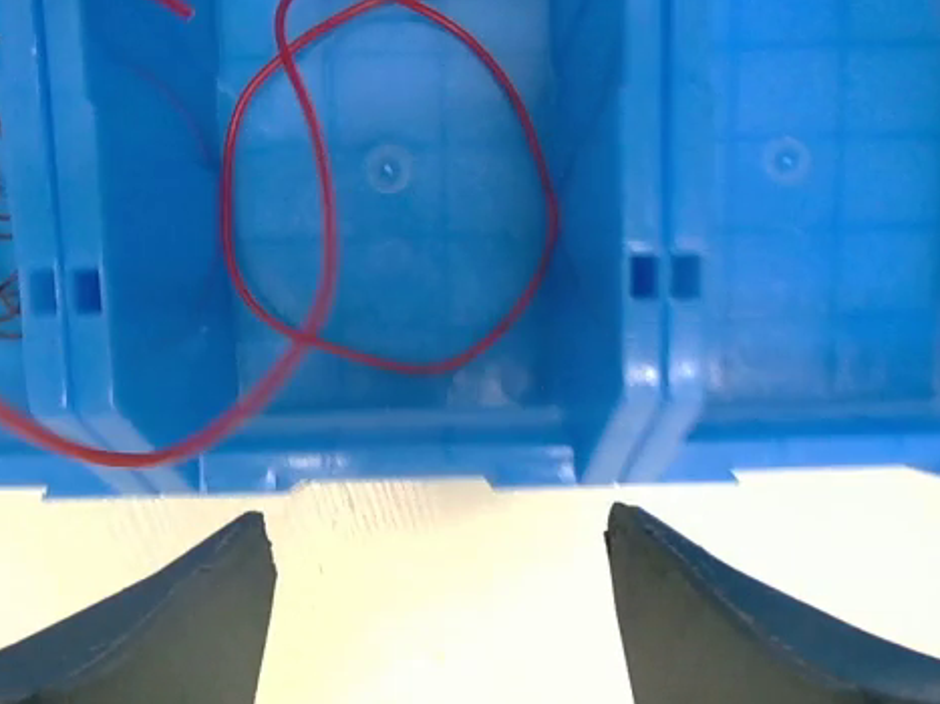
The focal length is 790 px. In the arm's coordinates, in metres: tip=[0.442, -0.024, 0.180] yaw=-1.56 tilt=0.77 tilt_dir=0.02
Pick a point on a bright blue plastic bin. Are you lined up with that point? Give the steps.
Bright blue plastic bin: at (818, 137)
Going straight down, the gripper lands at: (447, 444)
Gap right in the image ≈ 0.140 m
Gap up in the image ≈ 0.110 m
Image right, in the arm's axes = (cos(yaw), sin(yaw)) = (cos(-1.56), sin(-1.56)) = (0.011, -1.000)
Image up, in the arm's axes = (-sin(yaw), cos(yaw)) = (1.000, 0.011)
Move = gap right × image right + gap up × image up = 0.140 × (0.011, -1.000) + 0.110 × (1.000, 0.011) = (0.112, -0.139) m
Goal = tip + move = (0.442, -0.024) + (0.112, -0.139) = (0.554, -0.163) m
Distance to move = √(0.112² + (-0.139)²) = 0.179 m
Lined up (within 0.02 m)? 0.179 ≥ 0.02, so no
